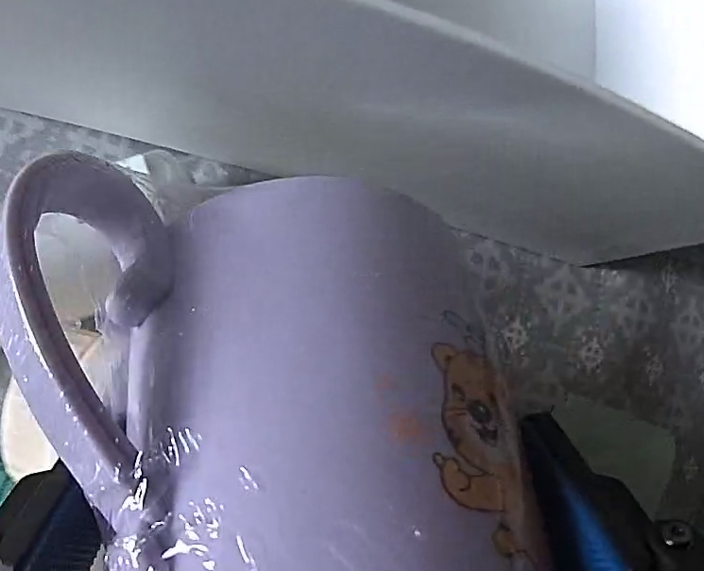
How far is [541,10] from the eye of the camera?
9.23 inches

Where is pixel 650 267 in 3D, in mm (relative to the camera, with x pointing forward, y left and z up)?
(232, -131, 7)

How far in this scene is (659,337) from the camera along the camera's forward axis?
0.23 meters

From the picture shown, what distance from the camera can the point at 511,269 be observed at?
216mm

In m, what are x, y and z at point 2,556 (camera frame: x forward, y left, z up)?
(0.068, 0.051, -0.041)

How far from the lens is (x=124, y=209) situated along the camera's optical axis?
0.10 metres

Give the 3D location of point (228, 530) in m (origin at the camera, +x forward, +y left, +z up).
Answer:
(0.072, 0.016, -0.033)

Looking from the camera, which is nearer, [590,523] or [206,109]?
[590,523]

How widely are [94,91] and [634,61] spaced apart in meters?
0.20

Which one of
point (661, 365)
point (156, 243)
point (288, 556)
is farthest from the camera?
point (661, 365)

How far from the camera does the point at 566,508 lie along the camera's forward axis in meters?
0.09

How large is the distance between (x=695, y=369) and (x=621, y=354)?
0.172 ft

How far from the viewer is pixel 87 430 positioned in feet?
0.26

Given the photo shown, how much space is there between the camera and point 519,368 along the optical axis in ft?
0.70

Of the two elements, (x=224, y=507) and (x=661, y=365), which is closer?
(x=224, y=507)

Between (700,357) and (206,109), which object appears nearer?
(206,109)

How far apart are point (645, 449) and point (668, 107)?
0.466 feet

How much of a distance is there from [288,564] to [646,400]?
211mm

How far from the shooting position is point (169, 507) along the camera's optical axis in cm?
7.6

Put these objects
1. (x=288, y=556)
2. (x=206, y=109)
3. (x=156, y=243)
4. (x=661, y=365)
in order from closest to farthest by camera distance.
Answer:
1. (x=288, y=556)
2. (x=156, y=243)
3. (x=206, y=109)
4. (x=661, y=365)

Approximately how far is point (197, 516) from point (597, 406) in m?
0.19

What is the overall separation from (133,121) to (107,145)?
2.2 centimetres

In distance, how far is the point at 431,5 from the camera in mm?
218
